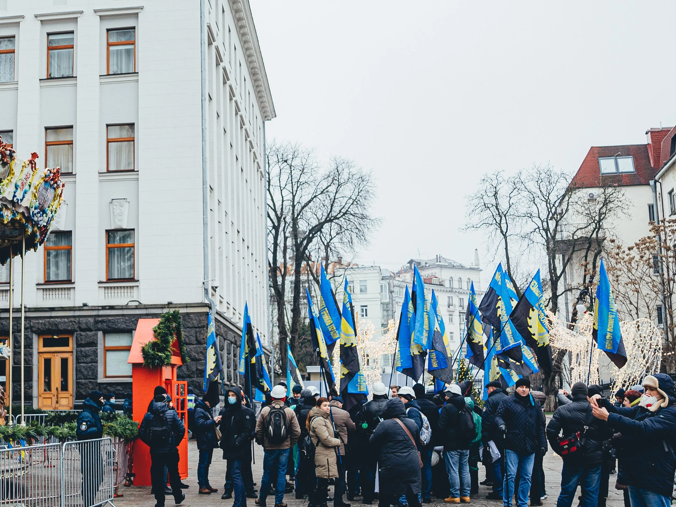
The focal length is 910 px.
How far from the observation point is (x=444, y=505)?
14.4 meters

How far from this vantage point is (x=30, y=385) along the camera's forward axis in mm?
29188

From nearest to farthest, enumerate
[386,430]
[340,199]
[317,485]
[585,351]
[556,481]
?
[386,430] → [317,485] → [556,481] → [585,351] → [340,199]

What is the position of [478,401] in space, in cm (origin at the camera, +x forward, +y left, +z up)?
(2014, -296, -319)

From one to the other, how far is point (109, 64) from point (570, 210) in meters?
29.8

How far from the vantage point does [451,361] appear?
28816 millimetres

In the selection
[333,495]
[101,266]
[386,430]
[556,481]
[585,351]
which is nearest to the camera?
[386,430]

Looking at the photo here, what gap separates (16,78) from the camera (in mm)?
30985

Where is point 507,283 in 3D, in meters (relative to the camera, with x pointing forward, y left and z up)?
(17.00, -3.01, -0.54)

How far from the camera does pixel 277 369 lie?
6073cm

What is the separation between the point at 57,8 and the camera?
31.2 meters

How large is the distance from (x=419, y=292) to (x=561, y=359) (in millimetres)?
22766

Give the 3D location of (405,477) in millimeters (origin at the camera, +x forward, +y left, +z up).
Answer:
(10654, -747, -2582)

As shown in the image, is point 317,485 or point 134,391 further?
point 134,391

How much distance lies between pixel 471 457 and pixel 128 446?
646cm

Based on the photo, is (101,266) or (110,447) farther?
(101,266)

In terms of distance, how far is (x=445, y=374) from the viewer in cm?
1680

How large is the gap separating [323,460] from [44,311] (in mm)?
19115

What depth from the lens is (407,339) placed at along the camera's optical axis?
51.5ft

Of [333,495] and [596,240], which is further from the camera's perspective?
[596,240]

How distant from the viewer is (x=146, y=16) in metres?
31.1

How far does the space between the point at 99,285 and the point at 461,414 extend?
1866 centimetres

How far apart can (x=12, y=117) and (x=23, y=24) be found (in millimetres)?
3392
